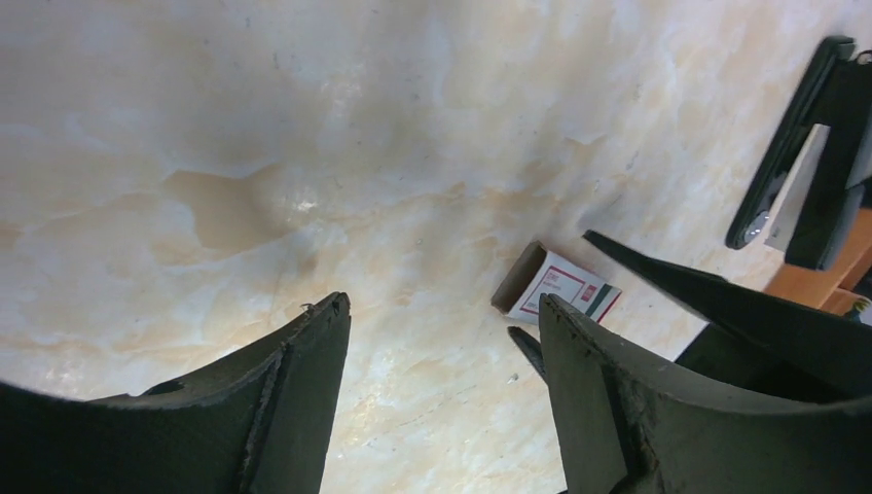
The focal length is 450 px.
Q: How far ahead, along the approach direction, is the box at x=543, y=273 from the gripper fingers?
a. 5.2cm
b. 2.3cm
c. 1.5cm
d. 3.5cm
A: a
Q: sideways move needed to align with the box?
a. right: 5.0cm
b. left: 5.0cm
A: a
